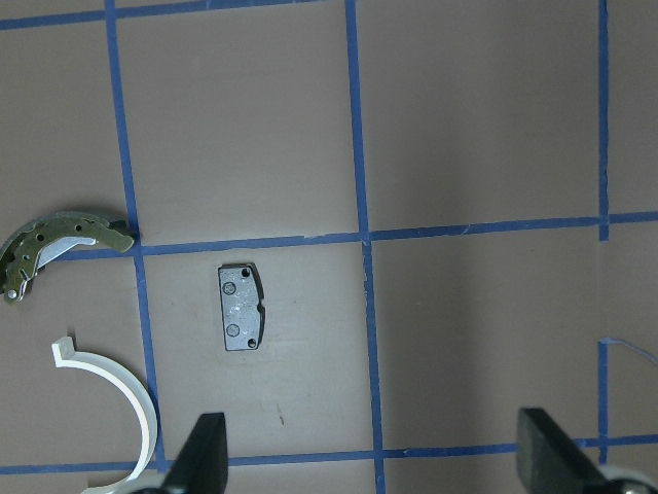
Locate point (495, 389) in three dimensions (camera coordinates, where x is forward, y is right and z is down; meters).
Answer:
(0.506, 0.173, 0.149)

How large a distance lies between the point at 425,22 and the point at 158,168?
30.2 centimetres

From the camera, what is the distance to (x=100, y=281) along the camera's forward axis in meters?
0.503

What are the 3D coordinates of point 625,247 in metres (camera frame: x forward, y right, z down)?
(0.485, 0.299, -0.001)

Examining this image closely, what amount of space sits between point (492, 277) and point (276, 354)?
0.790 feet

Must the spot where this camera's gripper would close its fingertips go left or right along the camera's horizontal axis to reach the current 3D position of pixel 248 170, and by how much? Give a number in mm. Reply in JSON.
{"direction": "left", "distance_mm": 97}

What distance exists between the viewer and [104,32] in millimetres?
473

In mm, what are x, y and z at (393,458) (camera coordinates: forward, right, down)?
(518, 67, 227)

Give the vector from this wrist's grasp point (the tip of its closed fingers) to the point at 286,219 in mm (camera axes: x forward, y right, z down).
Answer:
(330, -59, -87)

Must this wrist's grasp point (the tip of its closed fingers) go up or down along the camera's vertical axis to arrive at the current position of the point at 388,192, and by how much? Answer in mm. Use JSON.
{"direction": "up", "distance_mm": 114}

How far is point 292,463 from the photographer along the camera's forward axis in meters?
0.521

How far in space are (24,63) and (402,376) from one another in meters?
0.503

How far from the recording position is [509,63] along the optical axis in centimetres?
46.6

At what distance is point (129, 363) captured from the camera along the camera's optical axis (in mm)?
513

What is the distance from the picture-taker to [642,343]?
0.496 meters

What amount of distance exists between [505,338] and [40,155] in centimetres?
51.7

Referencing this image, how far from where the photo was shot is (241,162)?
48.5 centimetres

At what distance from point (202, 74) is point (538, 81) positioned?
13.08 inches

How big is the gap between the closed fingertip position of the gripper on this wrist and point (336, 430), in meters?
0.382

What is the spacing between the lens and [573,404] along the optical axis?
505mm

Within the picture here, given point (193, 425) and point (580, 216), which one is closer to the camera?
point (580, 216)

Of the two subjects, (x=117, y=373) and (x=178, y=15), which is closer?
(x=178, y=15)

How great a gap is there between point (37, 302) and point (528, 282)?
20.39 inches

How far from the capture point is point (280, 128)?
18.88 inches
